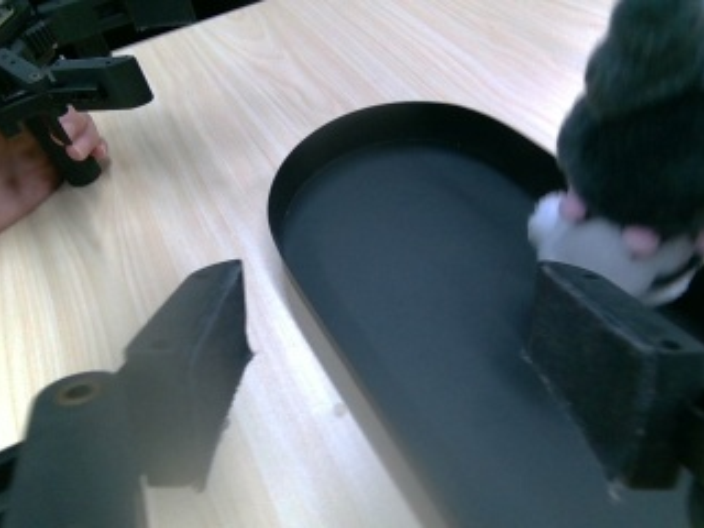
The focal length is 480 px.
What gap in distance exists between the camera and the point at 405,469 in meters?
0.20

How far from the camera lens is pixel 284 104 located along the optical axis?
1.164ft

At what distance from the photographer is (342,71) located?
375 millimetres

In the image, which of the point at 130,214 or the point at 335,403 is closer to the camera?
the point at 335,403

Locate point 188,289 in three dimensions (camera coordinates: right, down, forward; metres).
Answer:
(-0.031, 0.005, 0.091)

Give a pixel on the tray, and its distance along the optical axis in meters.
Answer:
(410, 273), 0.252 meters

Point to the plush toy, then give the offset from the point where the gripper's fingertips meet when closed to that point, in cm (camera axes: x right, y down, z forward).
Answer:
(685, 141), offset (9.3, -4.5, 3.2)

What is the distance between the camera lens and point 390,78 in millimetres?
364

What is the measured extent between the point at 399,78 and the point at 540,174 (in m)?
0.15

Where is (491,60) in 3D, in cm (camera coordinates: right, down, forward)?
(10.8, -15.7, 36.9)

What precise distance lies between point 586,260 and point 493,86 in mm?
212

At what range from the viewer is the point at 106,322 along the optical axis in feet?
0.82

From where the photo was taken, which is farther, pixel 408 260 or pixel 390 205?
pixel 390 205

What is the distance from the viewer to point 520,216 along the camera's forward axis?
26.8 cm

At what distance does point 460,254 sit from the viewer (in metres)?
0.26

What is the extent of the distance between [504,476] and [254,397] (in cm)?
11.3

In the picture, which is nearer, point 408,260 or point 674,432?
point 674,432

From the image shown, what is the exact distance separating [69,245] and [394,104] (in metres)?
0.22

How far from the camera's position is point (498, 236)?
10.31 inches
